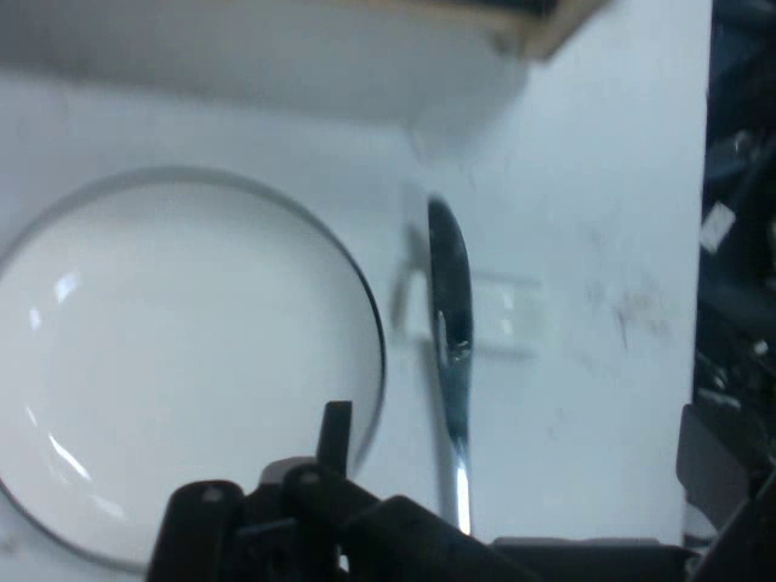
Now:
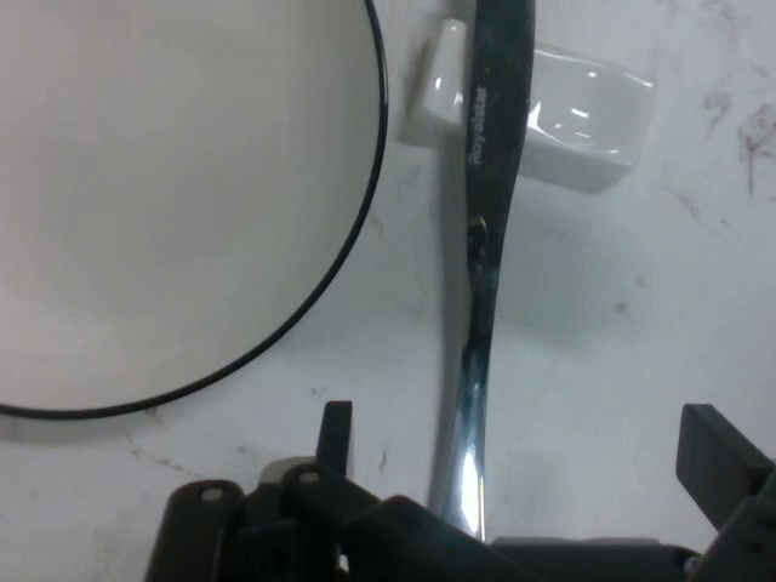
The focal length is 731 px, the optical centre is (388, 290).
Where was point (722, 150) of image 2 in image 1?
[602, 322]
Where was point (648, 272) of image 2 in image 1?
[565, 409]
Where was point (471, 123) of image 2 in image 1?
[437, 334]
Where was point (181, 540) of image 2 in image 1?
on the gripper
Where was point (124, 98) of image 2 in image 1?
[209, 345]
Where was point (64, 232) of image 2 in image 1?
[180, 439]
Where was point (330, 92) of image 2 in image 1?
[344, 324]
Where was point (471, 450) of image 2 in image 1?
hidden
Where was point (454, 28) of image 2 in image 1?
[418, 276]
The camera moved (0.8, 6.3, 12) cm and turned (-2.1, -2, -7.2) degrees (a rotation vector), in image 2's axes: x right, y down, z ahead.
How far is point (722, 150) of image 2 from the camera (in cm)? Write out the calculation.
Same point in image 1: (602, 322)
Lens distortion: small
With the camera's turn undone = (602, 322) rotated by (2.1, 2, 7.2) degrees = (625, 324)
Parallax in y = 324 - 150 = 174 px
Pixels from centre = 324 - 290 = 34 px
Depth = (focal length * move down - pixels from centre * move ahead) / parallax = (731 * 6.3 - 34 * 12) / 174 = (4605.3 - 408) / 174 = 4197.3 / 174 = 24.1 cm
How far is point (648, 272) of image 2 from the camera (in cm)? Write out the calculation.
Same point in image 1: (565, 409)
Lens distortion: small
With the camera's turn undone = (565, 409) rotated by (2.1, 2, 7.2) degrees = (576, 405)
Parallax in y = 405 - 272 = 133 px
Pixels from centre = 405 - 290 = 115 px
Depth = (focal length * move down - pixels from centre * move ahead) / parallax = (731 * 6.3 - 115 * 12) / 133 = (4605.3 - 1380) / 133 = 3225.3 / 133 = 24.3 cm
